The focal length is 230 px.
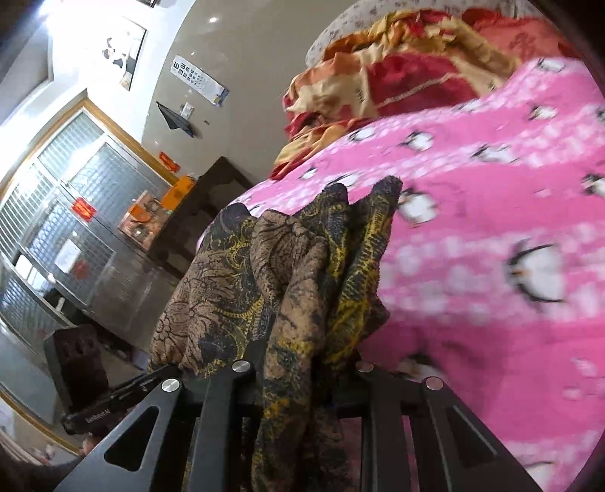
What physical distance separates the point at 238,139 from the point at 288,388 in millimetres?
1772

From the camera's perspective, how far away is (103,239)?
1712 millimetres

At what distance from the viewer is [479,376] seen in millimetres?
86

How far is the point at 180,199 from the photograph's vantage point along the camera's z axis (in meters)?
1.54

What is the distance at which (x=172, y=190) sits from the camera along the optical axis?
1.51m

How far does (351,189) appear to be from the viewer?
0.827 feet

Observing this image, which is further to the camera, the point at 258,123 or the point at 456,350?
the point at 258,123

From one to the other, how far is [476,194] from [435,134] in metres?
0.14

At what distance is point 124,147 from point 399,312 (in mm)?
2956

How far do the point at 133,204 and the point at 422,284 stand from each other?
8.257ft

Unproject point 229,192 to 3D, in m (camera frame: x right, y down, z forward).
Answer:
(-0.581, -0.559, 1.833)

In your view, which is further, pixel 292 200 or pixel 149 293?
pixel 149 293

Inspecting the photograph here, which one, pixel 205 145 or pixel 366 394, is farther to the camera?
pixel 205 145

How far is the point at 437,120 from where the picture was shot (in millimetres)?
234

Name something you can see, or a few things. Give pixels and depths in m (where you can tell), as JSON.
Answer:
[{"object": "metal counter", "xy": [75, 257]}, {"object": "blanket", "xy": [491, 227], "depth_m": 0.120}]

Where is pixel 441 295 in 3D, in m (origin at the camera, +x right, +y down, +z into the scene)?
(0.094, 0.024, 0.131)

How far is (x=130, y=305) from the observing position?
1.88 meters

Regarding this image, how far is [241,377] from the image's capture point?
76 mm
